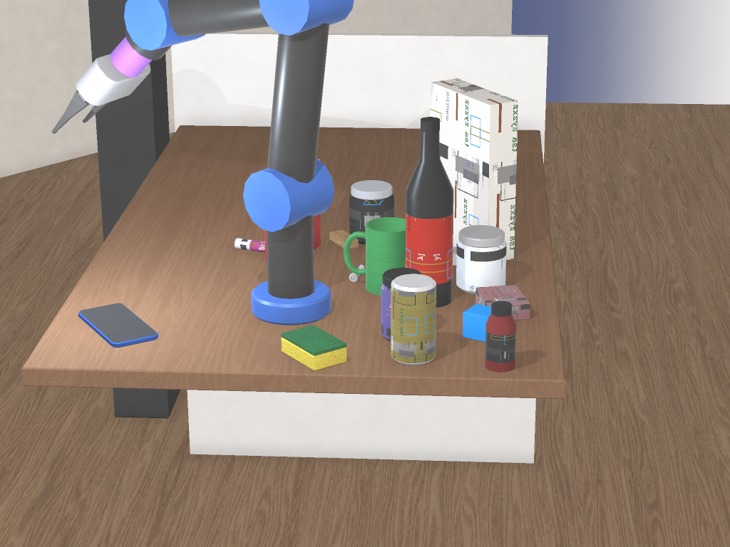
**Say whether the sponge at <314, 347> sits closer to the lens than the battery at <249, 245> does.
[A] Yes
[B] No**
A

**Say whether the surface at <169, 540> sits closer to the lens than the box at <478, 154> does.
[A] No
[B] Yes**
A

**Say whether the jar at <480, 258> sits closer to the lens than the surface at <567, 329> does.
[A] Yes
[B] No**
A

**Say whether the surface at <429, 327> sits closer to the lens than the surface at <468, 15> does.
[A] Yes
[B] No**
A

**Say whether the surface at <508, 79> sits closer to the lens than the surface at <599, 162> does.
[A] No
[B] Yes**
B

